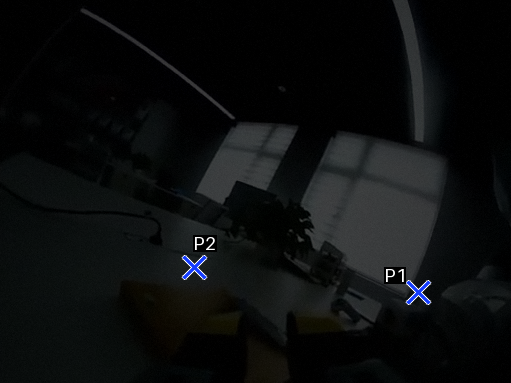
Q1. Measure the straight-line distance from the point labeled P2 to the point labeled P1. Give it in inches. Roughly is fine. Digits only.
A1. 99

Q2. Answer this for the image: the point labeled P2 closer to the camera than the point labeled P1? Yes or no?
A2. Yes.

